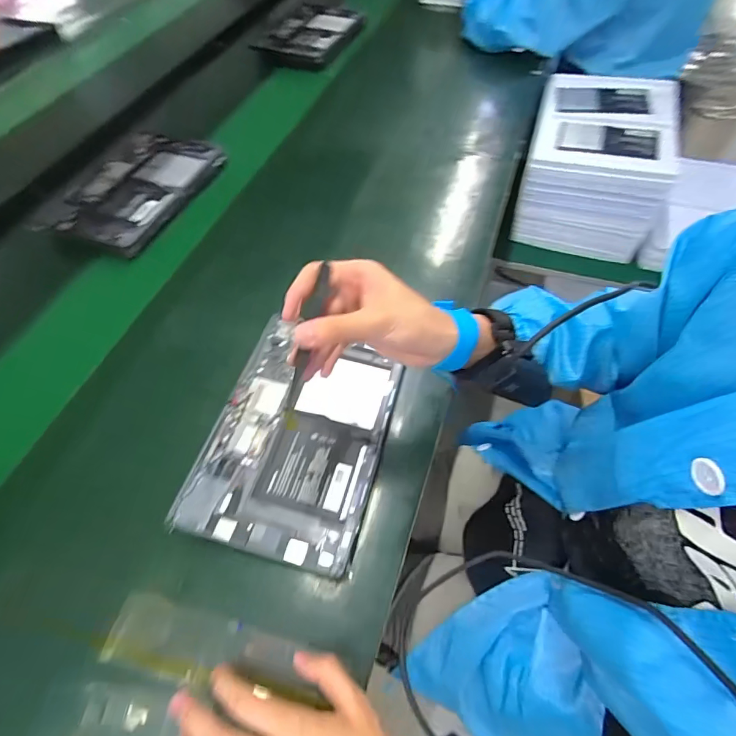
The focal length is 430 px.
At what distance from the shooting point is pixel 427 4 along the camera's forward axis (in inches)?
41.96

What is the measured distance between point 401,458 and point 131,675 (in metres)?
0.36

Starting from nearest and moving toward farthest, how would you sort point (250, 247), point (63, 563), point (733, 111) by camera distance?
point (63, 563) → point (250, 247) → point (733, 111)

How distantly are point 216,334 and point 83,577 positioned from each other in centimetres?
28.0

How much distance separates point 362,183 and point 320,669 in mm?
653

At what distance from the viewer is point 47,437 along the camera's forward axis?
44.3 centimetres

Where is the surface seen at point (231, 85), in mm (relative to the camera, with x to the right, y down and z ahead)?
(-329, -682, 1044)

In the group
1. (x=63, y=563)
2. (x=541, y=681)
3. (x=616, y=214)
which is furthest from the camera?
(x=616, y=214)

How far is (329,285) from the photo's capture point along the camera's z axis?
330 millimetres

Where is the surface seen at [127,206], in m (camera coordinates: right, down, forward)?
(-0.355, -0.238, 0.637)

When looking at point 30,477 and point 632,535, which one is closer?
point 632,535

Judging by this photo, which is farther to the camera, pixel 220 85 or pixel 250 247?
pixel 220 85

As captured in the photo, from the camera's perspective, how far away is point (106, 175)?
665 millimetres

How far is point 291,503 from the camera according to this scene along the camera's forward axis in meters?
0.40

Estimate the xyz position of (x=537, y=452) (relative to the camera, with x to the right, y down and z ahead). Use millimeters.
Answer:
(209, 105, 534)

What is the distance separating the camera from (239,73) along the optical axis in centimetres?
100.3

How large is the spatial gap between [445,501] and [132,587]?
0.39 meters

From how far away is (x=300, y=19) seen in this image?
0.98 m

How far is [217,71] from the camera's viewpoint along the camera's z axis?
1.00 meters

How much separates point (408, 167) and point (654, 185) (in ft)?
1.41

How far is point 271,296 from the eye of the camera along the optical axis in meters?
0.58

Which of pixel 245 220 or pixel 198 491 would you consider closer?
pixel 198 491

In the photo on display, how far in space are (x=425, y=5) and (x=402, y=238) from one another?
2.630 ft
